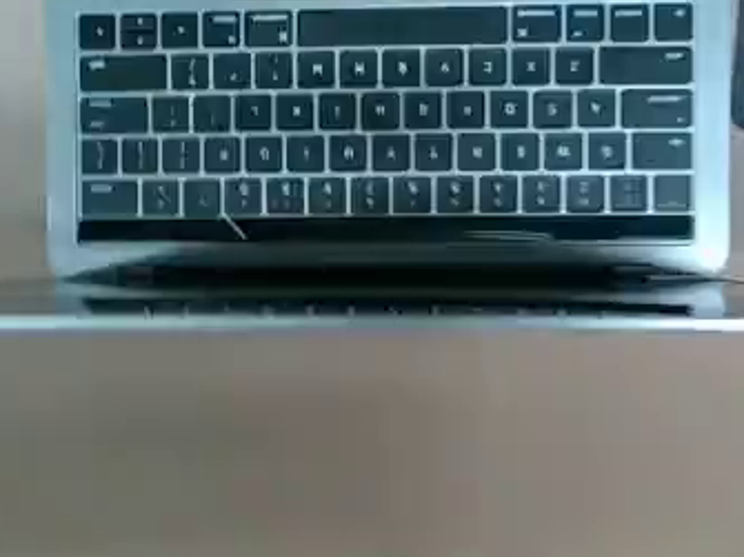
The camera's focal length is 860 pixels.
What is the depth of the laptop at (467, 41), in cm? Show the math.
Physical span ~ 30.4 cm
Edges: (49, 41), (729, 41)
Span in pixels = 729 - 49 = 680 px
Distance = focal length * physical span / span in pixels = 860 * 30.4 / 680 = 38.4 cm
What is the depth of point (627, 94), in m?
0.372
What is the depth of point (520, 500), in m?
0.532
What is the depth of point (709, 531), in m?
0.531
